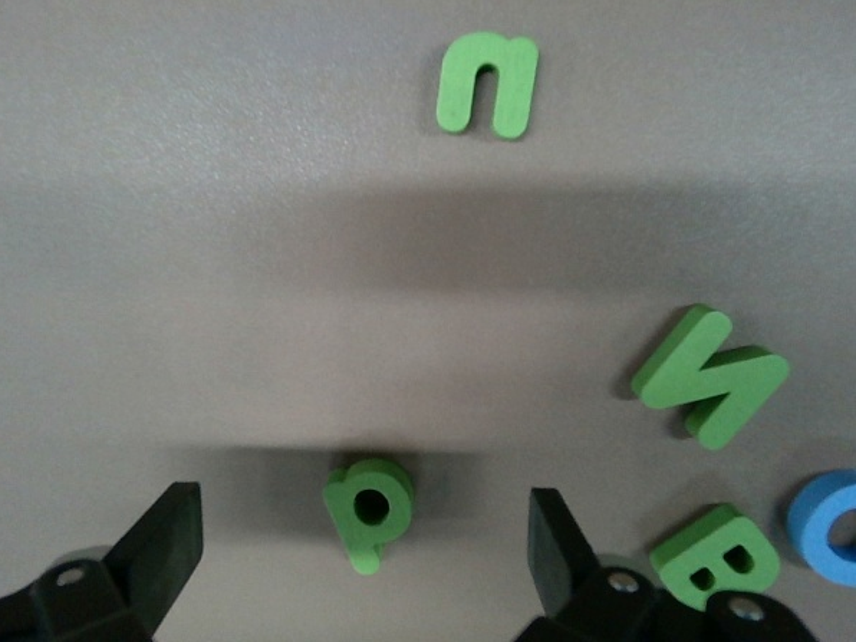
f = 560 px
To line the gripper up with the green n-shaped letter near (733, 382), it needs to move 10.1 cm to the right.
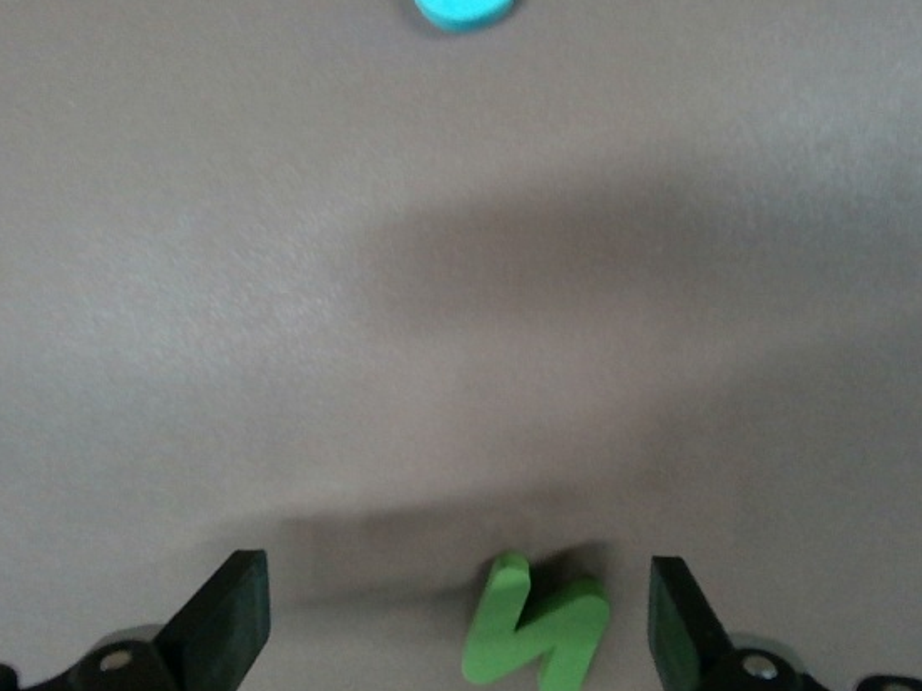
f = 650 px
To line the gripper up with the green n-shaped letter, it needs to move 2.5 cm to the right.
